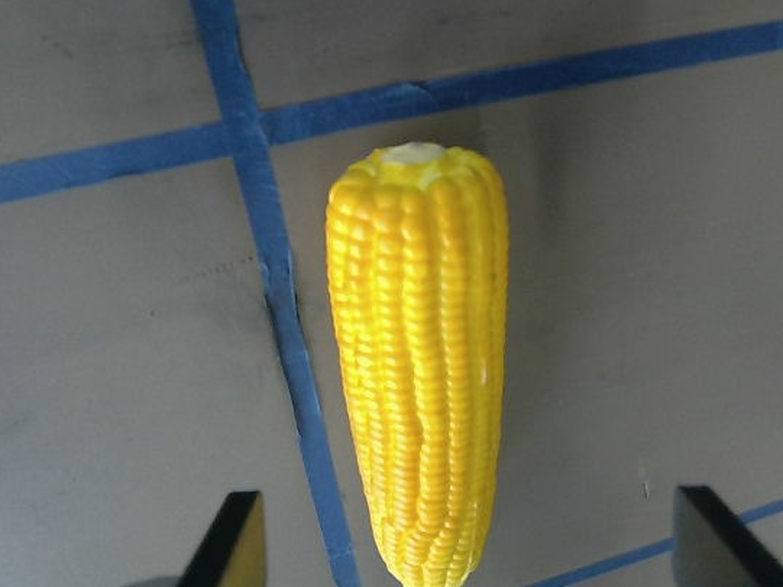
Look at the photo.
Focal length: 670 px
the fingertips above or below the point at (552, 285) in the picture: below
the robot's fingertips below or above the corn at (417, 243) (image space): below
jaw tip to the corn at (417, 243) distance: 2.5 in
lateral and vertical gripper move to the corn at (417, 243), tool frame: 0.4 in left / 2.4 in up
